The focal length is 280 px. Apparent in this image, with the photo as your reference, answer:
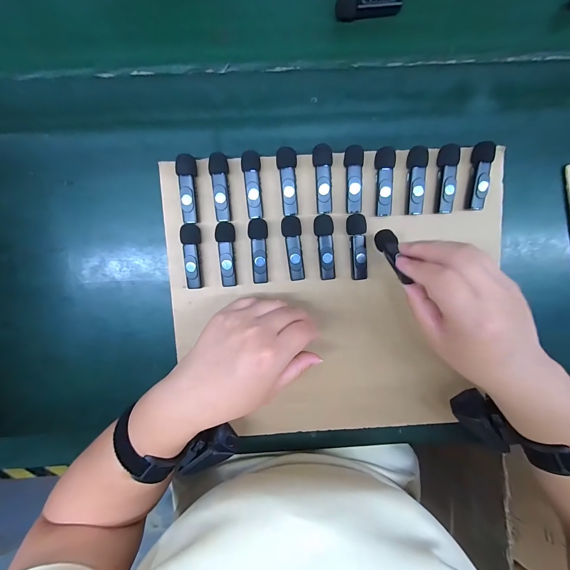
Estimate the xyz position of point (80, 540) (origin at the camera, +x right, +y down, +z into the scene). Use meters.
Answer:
(-0.173, 0.216, 0.236)

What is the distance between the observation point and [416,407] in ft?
1.013

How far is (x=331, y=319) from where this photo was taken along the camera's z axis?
1.000 ft

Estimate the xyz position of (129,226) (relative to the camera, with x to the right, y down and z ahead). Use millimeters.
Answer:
(-163, -61, 292)

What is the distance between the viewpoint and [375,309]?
30.1 cm

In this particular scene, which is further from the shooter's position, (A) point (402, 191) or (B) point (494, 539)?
(B) point (494, 539)

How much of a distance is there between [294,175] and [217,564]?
1.015 feet

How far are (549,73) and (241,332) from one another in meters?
0.405

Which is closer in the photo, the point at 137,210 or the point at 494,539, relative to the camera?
the point at 137,210

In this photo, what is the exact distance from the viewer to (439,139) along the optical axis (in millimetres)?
278

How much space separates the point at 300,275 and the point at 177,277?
129 millimetres

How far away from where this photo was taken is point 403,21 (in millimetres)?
296

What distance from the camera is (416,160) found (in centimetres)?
27.6

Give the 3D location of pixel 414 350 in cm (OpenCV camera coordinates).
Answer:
(14.0, 7.1, 30.1)

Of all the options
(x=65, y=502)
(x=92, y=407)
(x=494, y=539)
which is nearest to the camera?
(x=65, y=502)

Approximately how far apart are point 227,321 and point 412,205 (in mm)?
213

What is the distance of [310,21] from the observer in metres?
0.304

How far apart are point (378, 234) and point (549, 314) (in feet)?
0.780

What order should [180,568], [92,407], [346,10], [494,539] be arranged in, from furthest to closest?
[494,539]
[92,407]
[346,10]
[180,568]

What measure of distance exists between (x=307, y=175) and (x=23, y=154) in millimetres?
288

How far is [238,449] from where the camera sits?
281 millimetres

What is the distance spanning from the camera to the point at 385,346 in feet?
1.003

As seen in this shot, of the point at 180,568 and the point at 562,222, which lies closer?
the point at 180,568
